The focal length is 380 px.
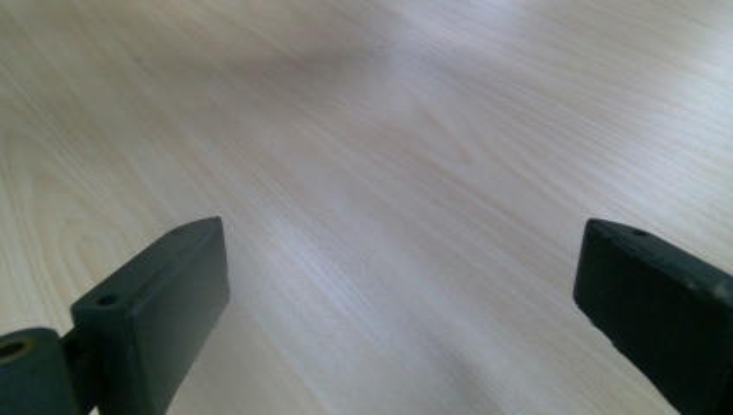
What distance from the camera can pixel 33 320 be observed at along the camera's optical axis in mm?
146

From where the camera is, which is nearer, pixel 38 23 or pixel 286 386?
pixel 286 386

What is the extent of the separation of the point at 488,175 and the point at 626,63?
0.15 metres

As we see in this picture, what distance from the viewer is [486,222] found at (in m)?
0.18

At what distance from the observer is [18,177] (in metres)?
0.18

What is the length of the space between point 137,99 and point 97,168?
5.3cm

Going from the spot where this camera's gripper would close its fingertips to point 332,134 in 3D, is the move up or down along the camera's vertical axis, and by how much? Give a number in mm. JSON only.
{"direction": "up", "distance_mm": 49}

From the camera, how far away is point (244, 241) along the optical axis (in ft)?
0.55

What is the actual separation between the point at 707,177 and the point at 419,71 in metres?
0.17

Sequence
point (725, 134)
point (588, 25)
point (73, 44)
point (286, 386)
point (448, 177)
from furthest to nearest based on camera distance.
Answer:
point (588, 25) → point (73, 44) → point (725, 134) → point (448, 177) → point (286, 386)

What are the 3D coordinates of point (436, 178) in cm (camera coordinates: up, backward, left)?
(1.5, -19.2, -3.7)

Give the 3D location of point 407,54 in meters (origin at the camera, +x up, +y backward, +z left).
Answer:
(0.103, -0.250, -0.028)

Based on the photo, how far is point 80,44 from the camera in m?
0.25

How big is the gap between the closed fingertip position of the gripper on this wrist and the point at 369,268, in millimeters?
54

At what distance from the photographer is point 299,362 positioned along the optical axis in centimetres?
14.1

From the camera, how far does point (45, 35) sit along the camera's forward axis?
0.822 feet

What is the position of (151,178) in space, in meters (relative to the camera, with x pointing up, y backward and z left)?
(0.015, -0.187, 0.107)

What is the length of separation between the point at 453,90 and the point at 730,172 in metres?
0.15

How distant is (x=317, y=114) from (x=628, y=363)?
0.611 ft

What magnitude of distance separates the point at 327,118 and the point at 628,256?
0.550 ft

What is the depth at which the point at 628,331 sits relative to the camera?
0.08 metres

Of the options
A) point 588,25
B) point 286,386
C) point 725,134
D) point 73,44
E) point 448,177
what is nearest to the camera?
point 286,386

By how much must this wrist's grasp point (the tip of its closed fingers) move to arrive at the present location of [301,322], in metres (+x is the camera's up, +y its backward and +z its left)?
(-0.037, -0.037, 0.034)

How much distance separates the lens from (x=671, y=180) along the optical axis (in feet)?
0.64

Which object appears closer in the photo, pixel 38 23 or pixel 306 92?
pixel 306 92

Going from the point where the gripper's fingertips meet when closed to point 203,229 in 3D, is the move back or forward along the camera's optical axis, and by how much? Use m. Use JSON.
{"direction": "back", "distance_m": 0.037}

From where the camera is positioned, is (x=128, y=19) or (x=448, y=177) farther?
(x=128, y=19)
